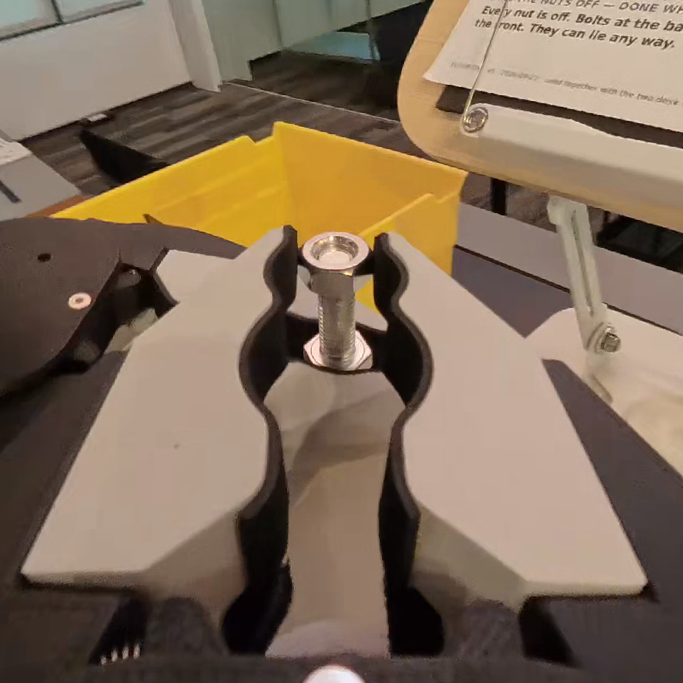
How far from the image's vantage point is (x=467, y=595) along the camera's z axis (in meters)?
0.071

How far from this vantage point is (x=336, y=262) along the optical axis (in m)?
0.142

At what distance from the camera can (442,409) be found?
0.086 metres

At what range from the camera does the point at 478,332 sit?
0.330 ft

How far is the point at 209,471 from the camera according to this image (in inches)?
3.00

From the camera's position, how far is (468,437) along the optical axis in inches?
3.22

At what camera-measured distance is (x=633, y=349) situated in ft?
1.217

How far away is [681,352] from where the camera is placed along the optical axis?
0.362 metres
